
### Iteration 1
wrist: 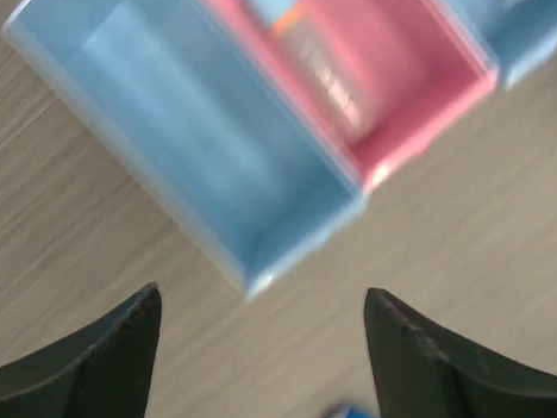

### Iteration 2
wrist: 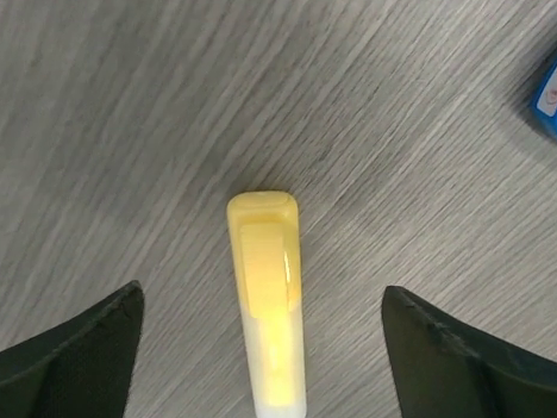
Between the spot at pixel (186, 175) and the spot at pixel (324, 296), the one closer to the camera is the spot at pixel (186, 175).

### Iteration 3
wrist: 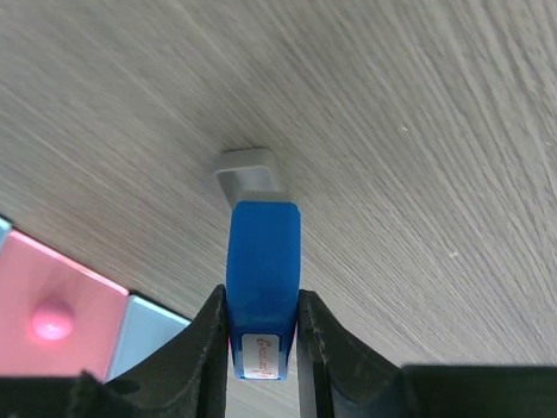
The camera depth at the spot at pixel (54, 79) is 157 mm.
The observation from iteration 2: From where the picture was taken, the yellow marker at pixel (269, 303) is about 166 mm away.
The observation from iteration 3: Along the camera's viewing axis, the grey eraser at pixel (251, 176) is 182 mm out.
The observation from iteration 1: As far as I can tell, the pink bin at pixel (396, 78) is 274 mm from the camera.
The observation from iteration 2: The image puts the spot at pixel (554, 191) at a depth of 162 mm.
